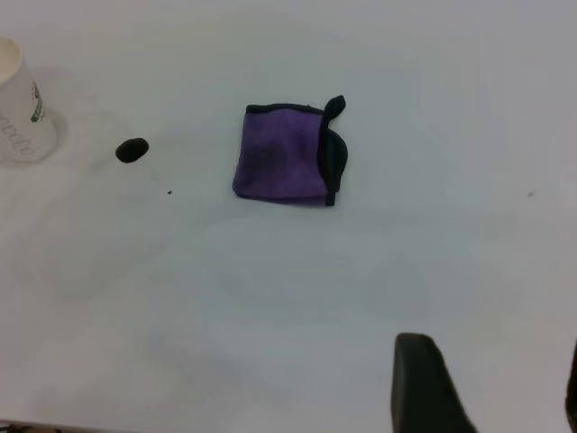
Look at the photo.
Operator: the depth at the stain at (132, 151)?
(a) 97.8 centimeters (b) 156.0 centimeters (c) 61.4 centimeters (d) 248.7 centimeters
Robot: c
Operator: 7.8 centimeters of clearance, enough for the rag at (287, 154)?
(a) No (b) Yes
Robot: a
Operator: distance from camera to the cup at (20, 103)?
(a) 55.2 centimeters (b) 504.7 centimeters (c) 241.4 centimeters (d) 115.4 centimeters
Robot: a
